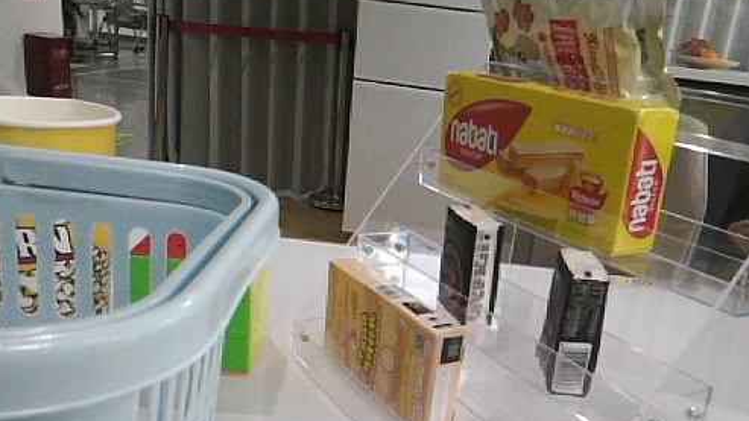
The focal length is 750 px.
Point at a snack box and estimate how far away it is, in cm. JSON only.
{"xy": [567, 160], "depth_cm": 48.1}
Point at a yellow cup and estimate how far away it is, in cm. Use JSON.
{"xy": [70, 125], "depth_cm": 52.3}
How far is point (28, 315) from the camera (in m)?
0.397
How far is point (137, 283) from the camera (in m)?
0.393
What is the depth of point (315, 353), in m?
0.610
